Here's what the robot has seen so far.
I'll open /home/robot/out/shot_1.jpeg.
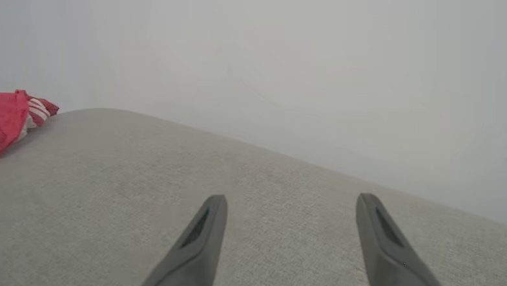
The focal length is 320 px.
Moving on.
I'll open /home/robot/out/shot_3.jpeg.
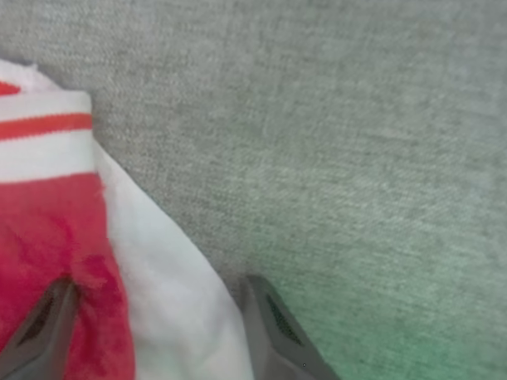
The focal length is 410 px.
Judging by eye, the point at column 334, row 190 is 9.9 centimetres from the camera.
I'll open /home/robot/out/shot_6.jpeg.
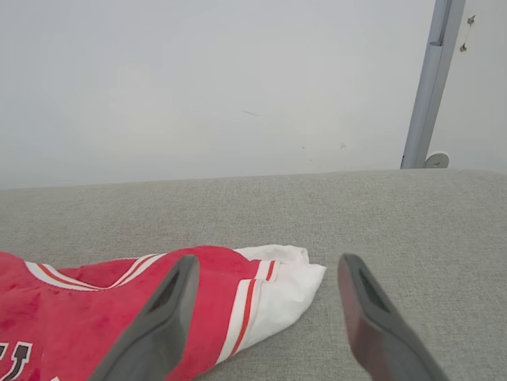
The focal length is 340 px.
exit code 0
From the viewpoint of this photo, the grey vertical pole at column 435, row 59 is 55.6 centimetres away.
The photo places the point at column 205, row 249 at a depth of 26.9 centimetres.
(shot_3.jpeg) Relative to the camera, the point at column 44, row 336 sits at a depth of 7.5 centimetres.
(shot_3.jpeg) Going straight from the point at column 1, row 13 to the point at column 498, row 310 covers 13.5 centimetres.
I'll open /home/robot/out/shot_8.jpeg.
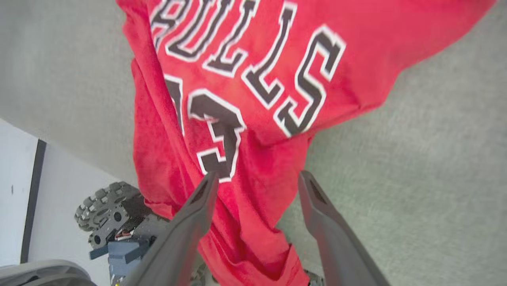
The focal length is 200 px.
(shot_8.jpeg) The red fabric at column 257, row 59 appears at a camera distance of 13.2 centimetres.
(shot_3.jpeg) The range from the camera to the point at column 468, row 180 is 10.0 centimetres.
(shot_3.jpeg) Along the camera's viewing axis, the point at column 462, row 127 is 10.1 centimetres out.
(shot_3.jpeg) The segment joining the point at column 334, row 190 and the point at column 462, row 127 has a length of 2.9 centimetres.
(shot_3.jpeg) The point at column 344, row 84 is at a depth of 10.1 centimetres.
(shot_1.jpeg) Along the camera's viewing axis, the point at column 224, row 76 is 59.2 centimetres out.
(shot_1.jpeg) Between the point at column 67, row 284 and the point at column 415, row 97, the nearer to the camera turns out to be the point at column 67, row 284.
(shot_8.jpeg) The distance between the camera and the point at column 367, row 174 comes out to 14.4 centimetres.
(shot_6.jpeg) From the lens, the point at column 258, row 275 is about 24.3 centimetres away.
